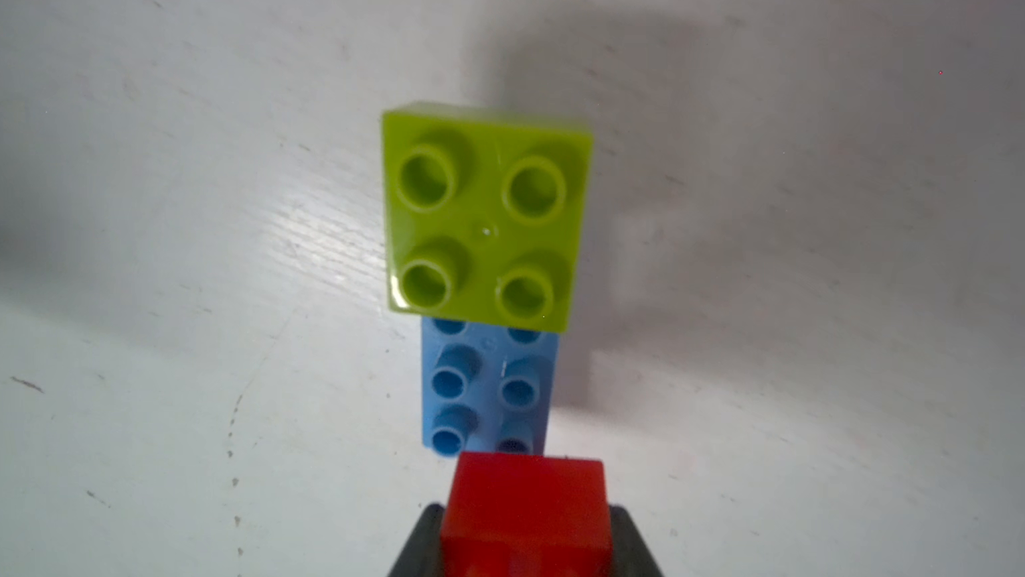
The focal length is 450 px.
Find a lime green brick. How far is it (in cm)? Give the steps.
Position in the image: (484, 175)
Endpoints: (385, 203), (579, 230)
Size in pixels = √((579 − 385)² + (230 − 203)²) = 196 px
Actual size ≈ 3.2 cm
Depth = focal length × actual size / size in pixels = 450 × 3.2 / 196 = 7.3 cm
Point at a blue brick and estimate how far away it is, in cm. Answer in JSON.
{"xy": [488, 366], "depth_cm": 9.9}
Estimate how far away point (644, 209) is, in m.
0.107
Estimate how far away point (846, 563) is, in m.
0.147
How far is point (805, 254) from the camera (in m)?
0.108
